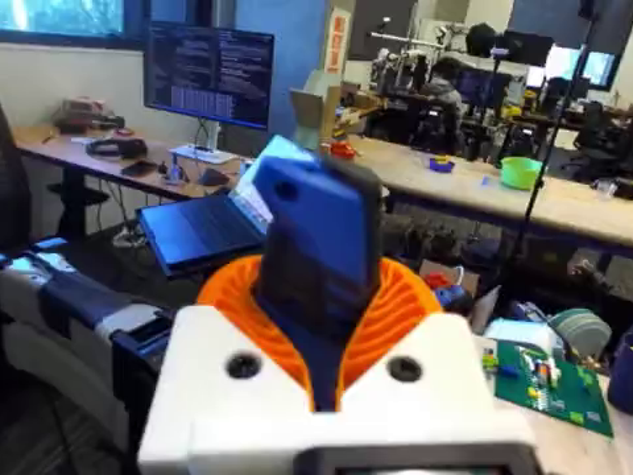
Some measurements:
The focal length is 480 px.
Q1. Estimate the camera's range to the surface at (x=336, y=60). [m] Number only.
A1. 3.15

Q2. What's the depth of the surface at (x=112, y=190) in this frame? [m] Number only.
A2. 2.70

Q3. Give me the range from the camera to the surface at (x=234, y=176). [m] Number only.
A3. 1.77

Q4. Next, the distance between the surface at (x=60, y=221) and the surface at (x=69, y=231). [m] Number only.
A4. 0.11

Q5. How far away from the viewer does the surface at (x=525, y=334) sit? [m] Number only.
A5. 0.88

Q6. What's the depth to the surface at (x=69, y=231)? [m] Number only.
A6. 1.93

